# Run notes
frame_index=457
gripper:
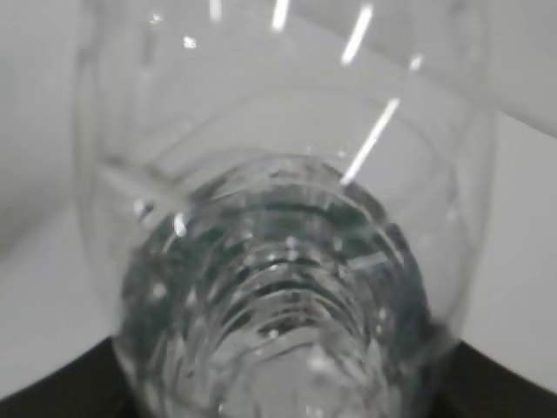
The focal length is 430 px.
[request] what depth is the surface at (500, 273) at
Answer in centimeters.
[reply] 35.6
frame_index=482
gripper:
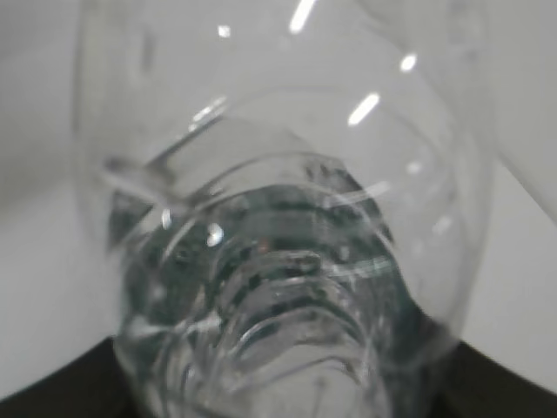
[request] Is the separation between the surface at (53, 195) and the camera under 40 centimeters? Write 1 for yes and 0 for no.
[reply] 1
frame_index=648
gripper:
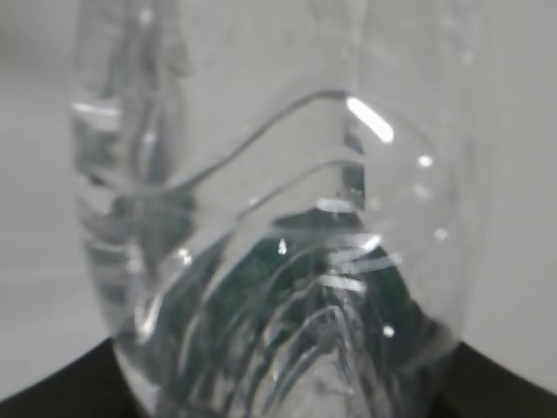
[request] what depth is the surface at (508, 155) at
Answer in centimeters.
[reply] 37.5
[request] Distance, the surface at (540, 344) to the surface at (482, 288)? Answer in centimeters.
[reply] 6.2
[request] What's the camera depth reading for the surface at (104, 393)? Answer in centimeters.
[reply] 6.4
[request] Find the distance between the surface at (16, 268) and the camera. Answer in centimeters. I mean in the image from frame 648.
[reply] 24.6
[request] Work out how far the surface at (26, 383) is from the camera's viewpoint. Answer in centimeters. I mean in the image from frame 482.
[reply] 20.3
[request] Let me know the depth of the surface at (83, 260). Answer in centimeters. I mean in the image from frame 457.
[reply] 26.7
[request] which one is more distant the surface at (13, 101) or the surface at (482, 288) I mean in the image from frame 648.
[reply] surface at (482, 288)
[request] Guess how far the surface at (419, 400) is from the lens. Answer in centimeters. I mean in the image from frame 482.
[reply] 7.0
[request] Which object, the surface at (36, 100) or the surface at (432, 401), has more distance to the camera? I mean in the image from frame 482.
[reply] surface at (36, 100)
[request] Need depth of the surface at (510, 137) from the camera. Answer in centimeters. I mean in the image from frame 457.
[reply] 45.4
